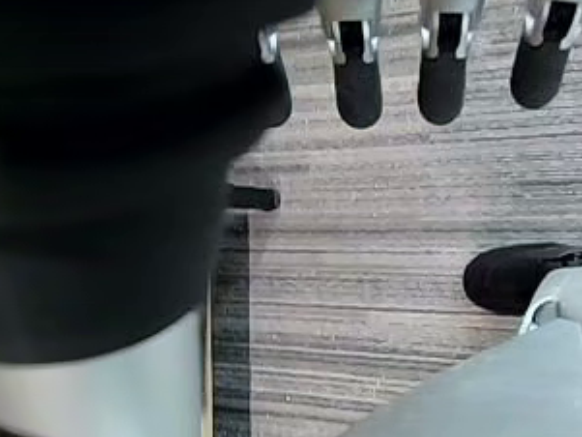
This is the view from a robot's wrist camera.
The depth of the surface at 261,107 is 6.4cm.
Relative to the camera, the surface at 420,321 sits at a depth of 60.5cm.
Measured from the camera, the closer of the surface at 524,153 and the surface at 173,242 is the surface at 173,242.
